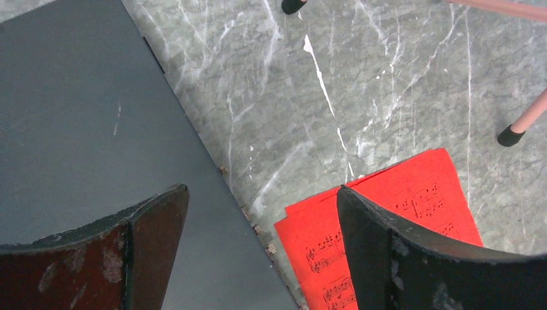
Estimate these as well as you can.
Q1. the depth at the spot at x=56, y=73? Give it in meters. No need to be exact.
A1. About 0.24 meters.

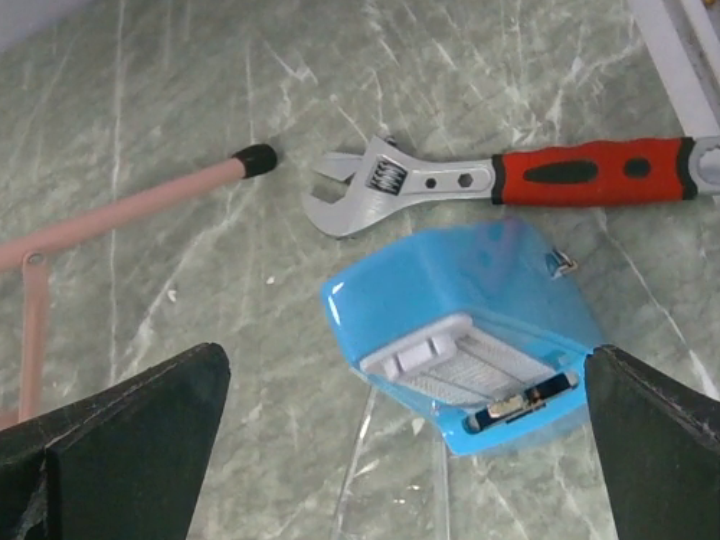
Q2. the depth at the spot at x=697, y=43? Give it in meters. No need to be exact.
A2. About 0.33 meters.

